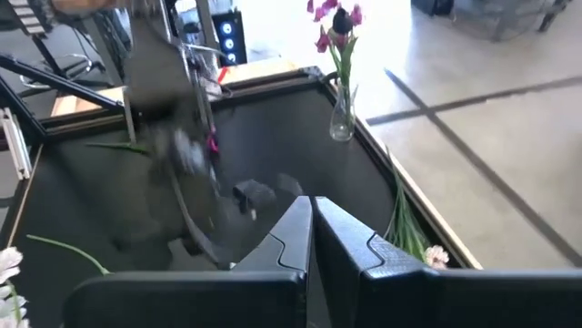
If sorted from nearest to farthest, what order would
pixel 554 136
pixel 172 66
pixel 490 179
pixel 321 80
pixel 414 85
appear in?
pixel 172 66 → pixel 321 80 → pixel 490 179 → pixel 554 136 → pixel 414 85

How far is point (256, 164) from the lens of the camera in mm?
649

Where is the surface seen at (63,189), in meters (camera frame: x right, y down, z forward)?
(-0.470, 0.059, 0.606)

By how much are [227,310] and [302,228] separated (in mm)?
45

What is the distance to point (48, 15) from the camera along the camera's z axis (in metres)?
1.445

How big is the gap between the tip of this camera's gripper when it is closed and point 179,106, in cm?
24.0

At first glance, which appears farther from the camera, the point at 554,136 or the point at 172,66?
the point at 554,136

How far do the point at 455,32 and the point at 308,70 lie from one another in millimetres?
2781

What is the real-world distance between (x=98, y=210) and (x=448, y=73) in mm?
2623

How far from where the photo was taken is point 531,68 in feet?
7.978

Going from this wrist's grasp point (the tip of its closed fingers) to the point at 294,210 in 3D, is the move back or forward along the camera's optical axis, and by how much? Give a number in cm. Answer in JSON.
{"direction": "back", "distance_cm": 1.9}

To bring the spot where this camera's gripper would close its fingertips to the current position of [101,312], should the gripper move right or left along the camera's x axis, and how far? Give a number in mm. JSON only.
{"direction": "left", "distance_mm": 32}

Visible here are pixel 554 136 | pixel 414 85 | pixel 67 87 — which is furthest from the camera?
pixel 414 85

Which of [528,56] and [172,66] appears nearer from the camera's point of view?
[172,66]

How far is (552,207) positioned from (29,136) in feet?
7.189

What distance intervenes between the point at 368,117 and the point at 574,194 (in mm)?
1206

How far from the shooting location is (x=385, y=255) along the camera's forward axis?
0.064 m

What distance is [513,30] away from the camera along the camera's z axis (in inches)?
112.70

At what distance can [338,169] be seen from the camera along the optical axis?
2.091 feet

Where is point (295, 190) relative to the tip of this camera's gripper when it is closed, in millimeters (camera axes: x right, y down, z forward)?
(1, 43, 491)

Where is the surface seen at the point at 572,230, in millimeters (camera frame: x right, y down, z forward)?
(1409, 345, 1451)

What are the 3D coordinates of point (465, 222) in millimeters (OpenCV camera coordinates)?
(893, 315, 1485)

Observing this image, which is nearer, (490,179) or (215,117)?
(215,117)

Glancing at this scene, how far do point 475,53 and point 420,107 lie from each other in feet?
3.507

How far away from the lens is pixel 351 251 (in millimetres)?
66

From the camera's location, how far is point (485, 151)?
1.812m

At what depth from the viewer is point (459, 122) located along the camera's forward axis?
1998mm
